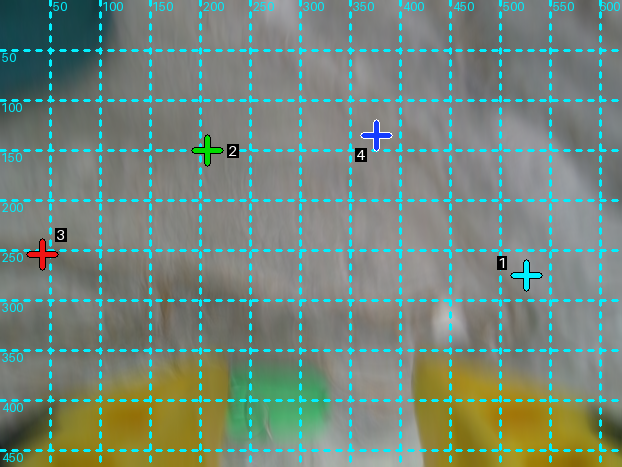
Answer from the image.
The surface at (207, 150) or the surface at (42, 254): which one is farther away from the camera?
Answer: the surface at (207, 150)
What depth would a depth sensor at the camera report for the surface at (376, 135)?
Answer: 8 inches
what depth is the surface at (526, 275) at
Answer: 8 inches
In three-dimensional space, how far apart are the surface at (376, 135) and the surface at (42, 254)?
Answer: 6 inches
